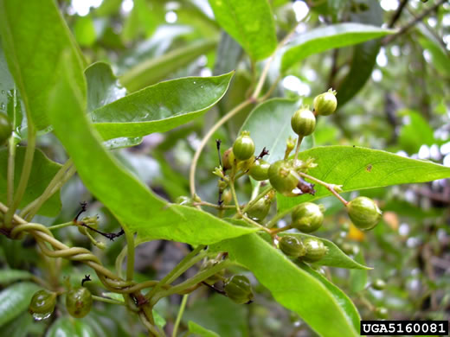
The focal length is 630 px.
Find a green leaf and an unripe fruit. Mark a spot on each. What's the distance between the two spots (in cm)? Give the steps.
Green leaf: pixel (122, 181), depth ≈ 10.0 cm
Unripe fruit: pixel (283, 177), depth ≈ 11.8 cm
Difference in the image plane ≈ 2.7 cm
Depth difference = 11.8 − 10.0 = 1.8 cm
Straight-line distance = √(difference in the image plane² + depth difference²) = √(2.7² + 1.8²) = 3.2 cm
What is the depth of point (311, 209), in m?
0.122
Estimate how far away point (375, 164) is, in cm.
12.7
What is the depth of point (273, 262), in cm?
11.1
